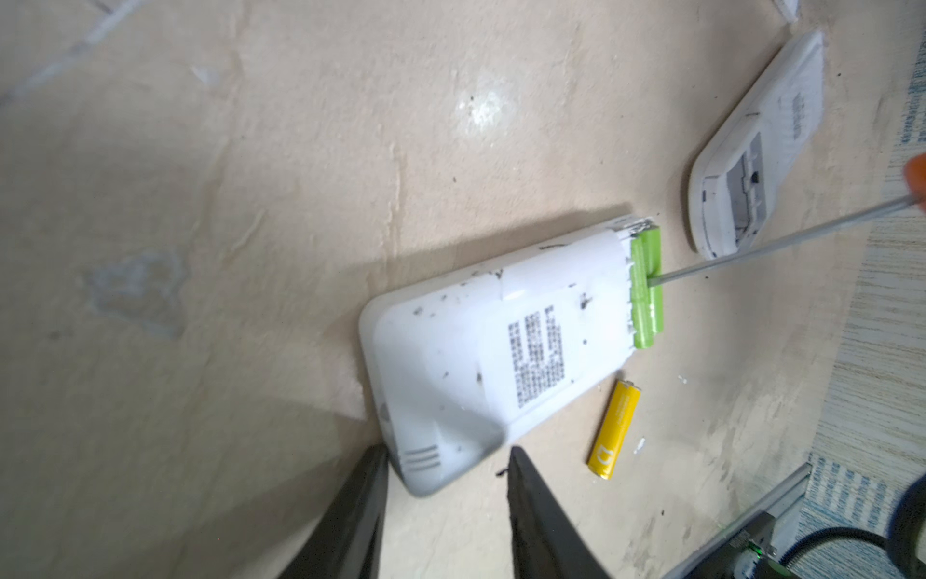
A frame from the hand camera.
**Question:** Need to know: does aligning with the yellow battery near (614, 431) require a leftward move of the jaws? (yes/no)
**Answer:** No

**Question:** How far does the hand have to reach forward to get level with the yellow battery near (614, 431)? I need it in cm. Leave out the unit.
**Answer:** 4.4

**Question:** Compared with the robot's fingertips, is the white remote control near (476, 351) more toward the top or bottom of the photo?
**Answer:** Top

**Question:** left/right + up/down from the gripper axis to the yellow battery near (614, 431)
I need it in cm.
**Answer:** right: 8.1 and down: 4.0

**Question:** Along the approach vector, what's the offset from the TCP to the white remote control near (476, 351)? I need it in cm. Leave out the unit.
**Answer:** 1.0

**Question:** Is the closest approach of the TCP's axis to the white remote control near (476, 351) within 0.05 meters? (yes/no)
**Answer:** Yes

